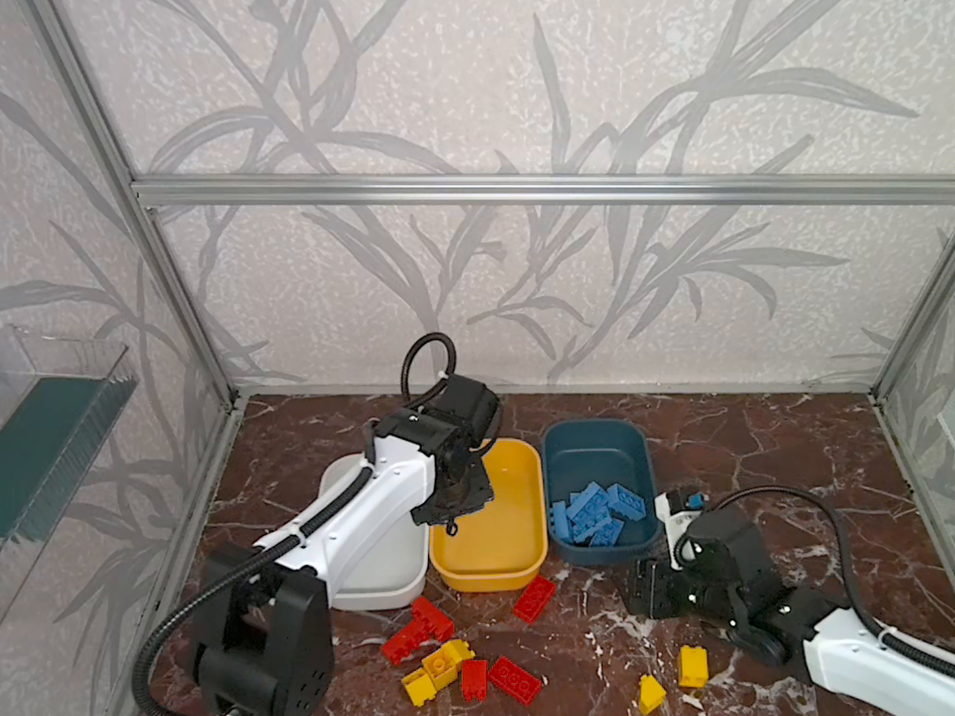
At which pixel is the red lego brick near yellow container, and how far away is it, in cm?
(541, 590), 96.1 cm
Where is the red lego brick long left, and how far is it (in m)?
(401, 646), 0.903 m
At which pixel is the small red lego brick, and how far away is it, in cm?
(475, 677), 87.6 cm
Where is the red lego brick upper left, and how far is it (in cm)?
(428, 623), 91.9 cm
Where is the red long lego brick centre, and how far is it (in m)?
(506, 674), 0.889 m
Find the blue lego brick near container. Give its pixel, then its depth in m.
(618, 497), 1.016 m
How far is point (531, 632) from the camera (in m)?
0.94
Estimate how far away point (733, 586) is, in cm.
65.6
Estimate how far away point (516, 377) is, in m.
1.26
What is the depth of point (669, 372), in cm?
125.6
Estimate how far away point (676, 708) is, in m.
0.88
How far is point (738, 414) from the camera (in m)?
1.20
